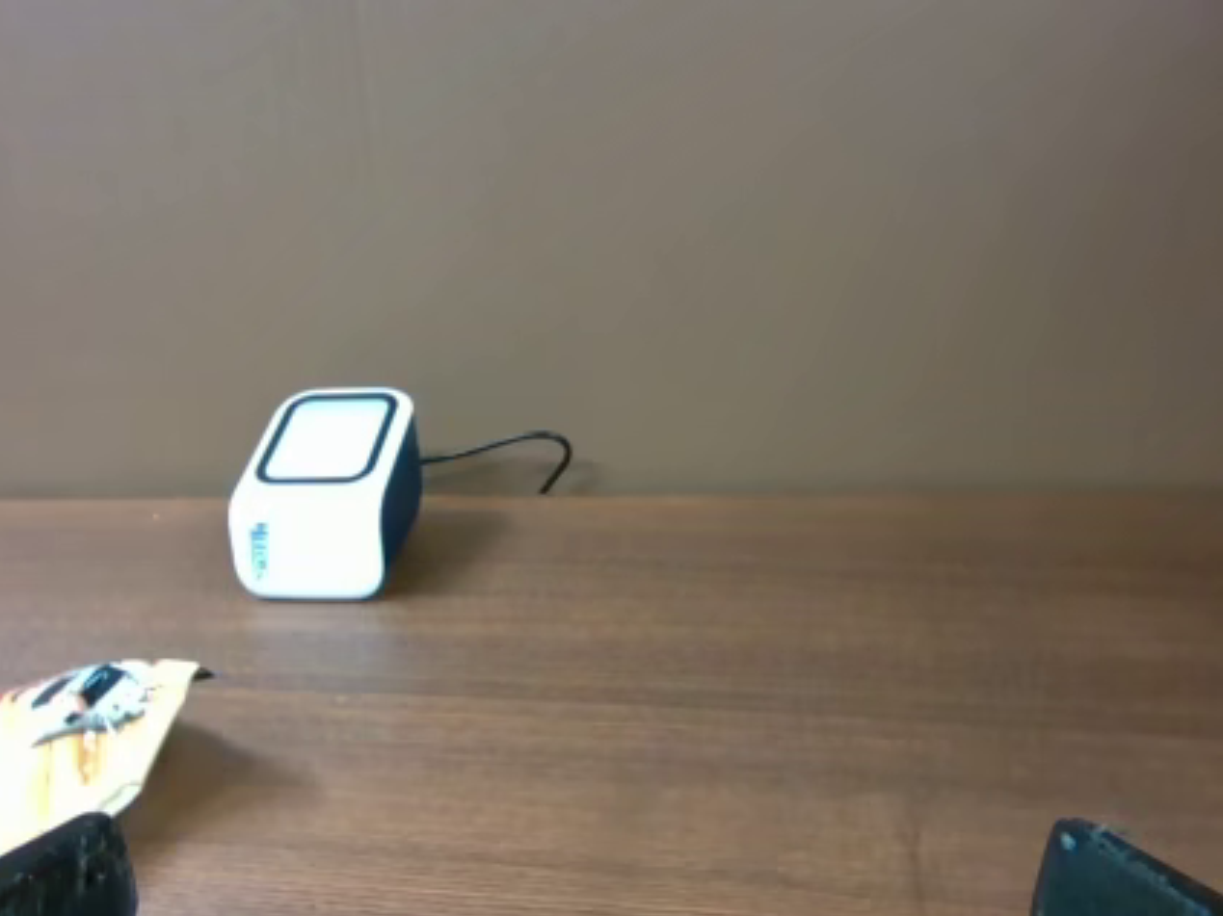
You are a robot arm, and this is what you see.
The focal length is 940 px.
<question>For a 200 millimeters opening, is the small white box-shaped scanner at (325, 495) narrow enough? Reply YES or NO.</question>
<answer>YES</answer>
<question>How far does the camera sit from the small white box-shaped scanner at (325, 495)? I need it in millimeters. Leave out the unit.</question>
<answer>513</answer>
